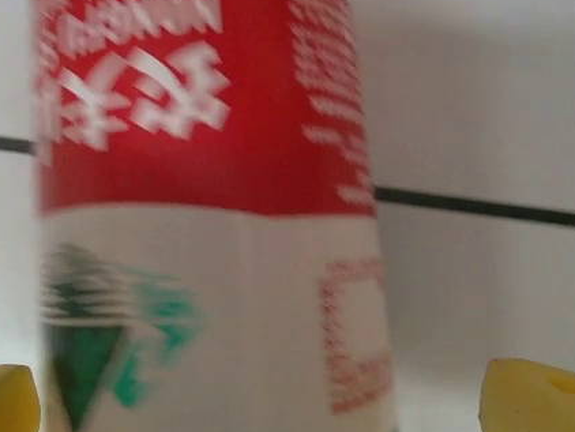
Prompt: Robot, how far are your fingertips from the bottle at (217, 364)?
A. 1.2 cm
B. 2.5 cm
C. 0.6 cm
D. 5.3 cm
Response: B

